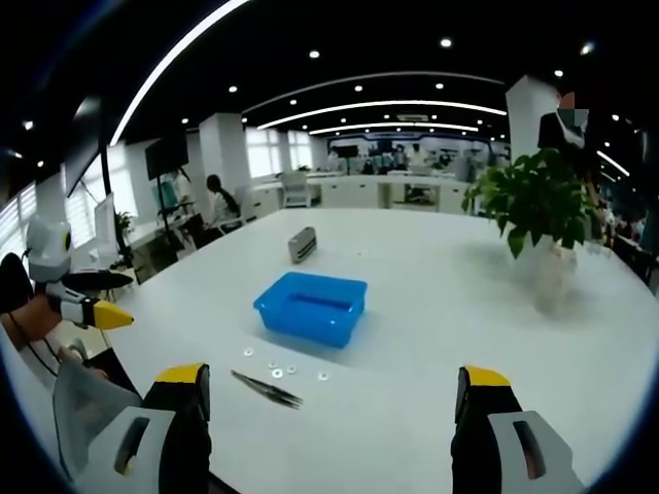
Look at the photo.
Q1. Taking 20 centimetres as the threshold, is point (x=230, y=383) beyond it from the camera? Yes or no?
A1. Yes.

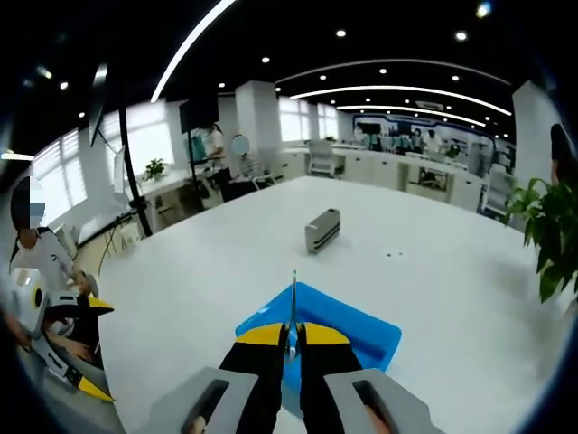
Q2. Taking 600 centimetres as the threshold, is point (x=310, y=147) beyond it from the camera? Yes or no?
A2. No.

